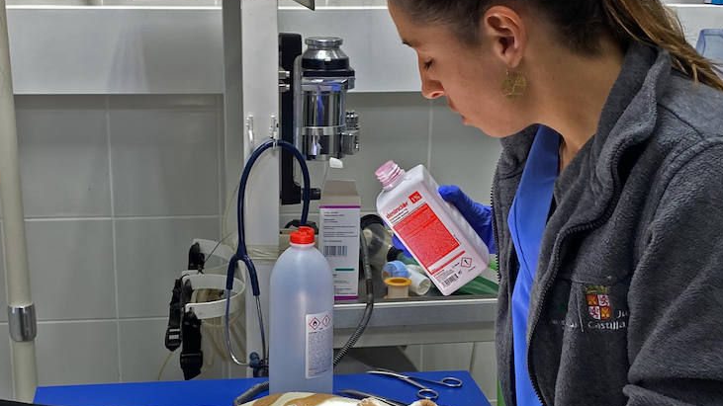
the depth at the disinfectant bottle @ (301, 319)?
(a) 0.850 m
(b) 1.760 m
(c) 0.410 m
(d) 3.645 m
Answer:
(b) 1.760 m
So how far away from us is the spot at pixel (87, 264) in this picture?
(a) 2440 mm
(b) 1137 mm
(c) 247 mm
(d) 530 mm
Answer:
(a) 2440 mm
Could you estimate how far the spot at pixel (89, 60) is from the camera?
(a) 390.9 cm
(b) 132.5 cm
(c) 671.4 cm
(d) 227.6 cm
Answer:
(d) 227.6 cm
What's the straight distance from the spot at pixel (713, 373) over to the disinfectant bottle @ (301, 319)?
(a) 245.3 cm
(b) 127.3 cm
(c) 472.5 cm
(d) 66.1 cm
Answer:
(d) 66.1 cm
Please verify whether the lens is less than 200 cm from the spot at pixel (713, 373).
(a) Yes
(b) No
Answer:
(a) Yes
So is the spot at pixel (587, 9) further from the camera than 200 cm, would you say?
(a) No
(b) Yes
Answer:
(a) No
